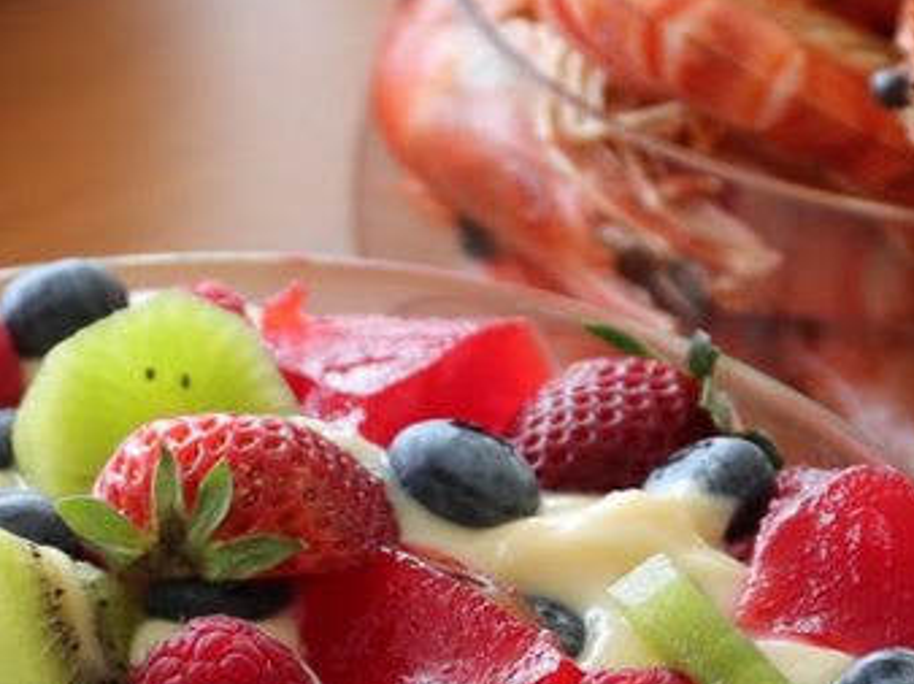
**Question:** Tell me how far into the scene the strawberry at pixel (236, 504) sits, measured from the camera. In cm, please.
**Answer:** 68.1

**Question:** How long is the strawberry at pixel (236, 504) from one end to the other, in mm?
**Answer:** 44

